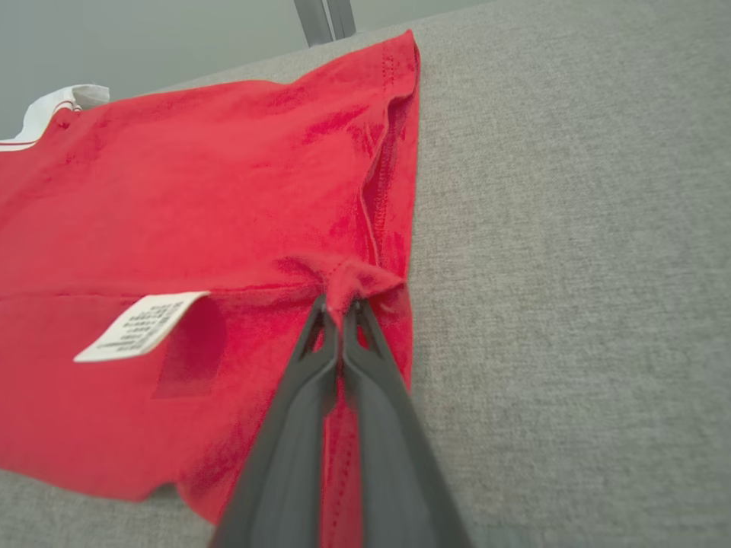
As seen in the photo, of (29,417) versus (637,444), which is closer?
(637,444)

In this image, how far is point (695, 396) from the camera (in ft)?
0.36

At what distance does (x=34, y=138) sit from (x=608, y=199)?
39.6cm

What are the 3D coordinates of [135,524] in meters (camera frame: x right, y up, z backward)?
(-0.076, -0.083, -0.115)

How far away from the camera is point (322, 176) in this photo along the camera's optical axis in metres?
0.18

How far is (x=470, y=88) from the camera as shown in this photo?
201mm

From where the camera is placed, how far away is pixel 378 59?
20.9 cm

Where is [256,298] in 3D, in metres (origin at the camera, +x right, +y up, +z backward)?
(-0.041, -0.010, -0.140)

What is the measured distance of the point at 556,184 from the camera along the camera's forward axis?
0.16 metres

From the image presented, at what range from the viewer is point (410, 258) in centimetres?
14.8

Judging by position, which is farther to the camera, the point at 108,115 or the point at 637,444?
the point at 108,115

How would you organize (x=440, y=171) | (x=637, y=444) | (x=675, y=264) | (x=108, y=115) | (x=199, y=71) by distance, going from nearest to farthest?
(x=637, y=444) → (x=675, y=264) → (x=440, y=171) → (x=108, y=115) → (x=199, y=71)

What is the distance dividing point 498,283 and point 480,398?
4.1 centimetres

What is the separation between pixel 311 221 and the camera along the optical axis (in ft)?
0.53

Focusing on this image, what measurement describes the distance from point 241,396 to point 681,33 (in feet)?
0.90

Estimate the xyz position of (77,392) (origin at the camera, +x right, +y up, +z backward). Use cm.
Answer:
(-11.4, -4.7, -13.6)

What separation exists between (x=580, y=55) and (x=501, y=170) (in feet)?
0.31

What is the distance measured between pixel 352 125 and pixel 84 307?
153 mm

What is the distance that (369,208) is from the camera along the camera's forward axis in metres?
0.16

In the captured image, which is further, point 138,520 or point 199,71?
point 199,71

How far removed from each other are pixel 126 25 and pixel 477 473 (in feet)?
2.30

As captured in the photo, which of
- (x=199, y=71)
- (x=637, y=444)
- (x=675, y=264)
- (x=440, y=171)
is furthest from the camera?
(x=199, y=71)

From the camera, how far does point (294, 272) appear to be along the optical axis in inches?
5.72
